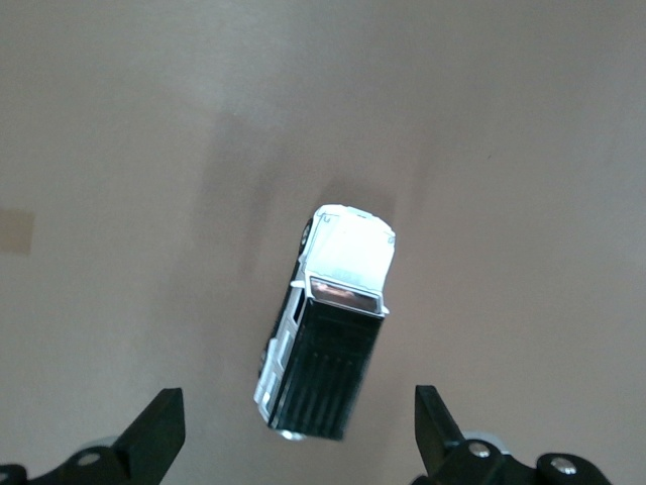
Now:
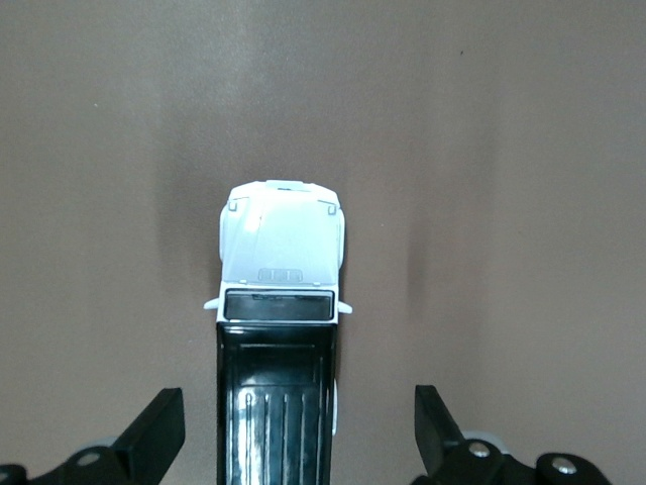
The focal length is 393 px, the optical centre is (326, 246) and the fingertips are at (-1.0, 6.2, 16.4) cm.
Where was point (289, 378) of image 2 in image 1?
[344, 347]
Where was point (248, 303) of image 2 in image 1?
[324, 289]
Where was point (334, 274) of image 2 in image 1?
[381, 284]
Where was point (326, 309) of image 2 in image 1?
[374, 307]
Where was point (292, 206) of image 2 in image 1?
[365, 230]
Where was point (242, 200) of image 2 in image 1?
[334, 216]
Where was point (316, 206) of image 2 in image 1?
[381, 235]
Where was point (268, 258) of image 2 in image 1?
[342, 262]
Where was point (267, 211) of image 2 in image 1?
[349, 229]
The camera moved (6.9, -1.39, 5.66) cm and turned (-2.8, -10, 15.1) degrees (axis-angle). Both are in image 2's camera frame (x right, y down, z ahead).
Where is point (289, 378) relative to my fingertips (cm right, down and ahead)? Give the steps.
In image 1: (344, 347)
Lens distortion: small
With the camera's turn undone = (344, 347) rotated by (2.8, 10, -15.1) degrees = (437, 312)
Shift in x = 437 − 289 = 148 px
Pixels from centre = 437 − 326 = 111 px
Depth = (focal length × move right − pixels from centre × move ahead) ÷ shift = (393 × 6.9 − 111 × 5.66) ÷ 148 = (2711.7 − 628.26) ÷ 148 = 2083.44 ÷ 148 = 14.1 cm
Right of the camera = (x − centre x) × depth ÷ focal length = (289 − 326) × 14.1 ÷ 393 = -1.3 cm
Down from the camera = (y − centre y) × depth ÷ focal length = (378 − 246) × 14.1 ÷ 393 = 4.7 cm
Offset = (right, down, depth) − fingertips = (-1.3, 4.7, 14.1) − (-1.0, 6.2, 16.4) = (-0.3, -1.5, -2.3) cm
Between the fingers? maybe
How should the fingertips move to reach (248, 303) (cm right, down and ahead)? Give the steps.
In image 1: (324, 289)
Lens distortion: small
With the camera's turn undone = (324, 289) rotated by (2.8, 10, -15.1) degrees = (401, 260)
Shift in x = 401 − 248 = 153 px
Pixels from centre = 401 − 326 = 75 px
Depth = (focal length × move right − pixels from centre × move ahead) ÷ shift = (393 × 6.9 − 75 × 5.66) ÷ 153 = (2711.7 − 424.5) ÷ 153 = 2287.2 ÷ 153 = 14.9 cm
Right of the camera = (x − centre x) × depth ÷ focal length = (248 − 326) × 14.9 ÷ 393 = -3.0 cm
Down from the camera = (y − centre y) × depth ÷ focal length = (303 − 246) × 14.9 ÷ 393 = 2.2 cm
Offset = (right, down, depth) − fingertips = (-3.0, 2.2, 14.9) − (-1.0, 6.2, 16.4) = (-2.0, -4.0, -1.5) cm
Between the fingers? no
